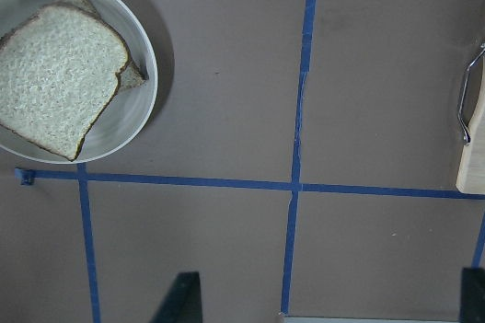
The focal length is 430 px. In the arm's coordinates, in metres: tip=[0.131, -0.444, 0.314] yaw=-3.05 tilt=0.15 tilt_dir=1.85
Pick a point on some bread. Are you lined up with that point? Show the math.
Bread: pixel (64, 58)
Going straight down, the gripper lands at: (299, 103)
Offset right in the picture ~ -0.223 m
Offset up in the picture ~ 0.059 m
Picture right, in the arm's axes = (cos(yaw), sin(yaw)) = (cos(-3.05), sin(-3.05)) = (-0.996, -0.091)
Picture up, in the arm's axes = (-sin(yaw), cos(yaw)) = (0.091, -0.996)
Move = offset right * picture right + offset up * picture up = -0.223 * (-0.996, -0.091) + 0.059 * (0.091, -0.996) = (0.227, -0.038) m
Goal = tip + move = (0.131, -0.444) + (0.227, -0.038) = (0.358, -0.482) m
Distance to move = sqrt(0.227**2 + (-0.038)**2) = 0.230 m
Lined up (within 0.02 m)? 0.230 >= 0.02, so no
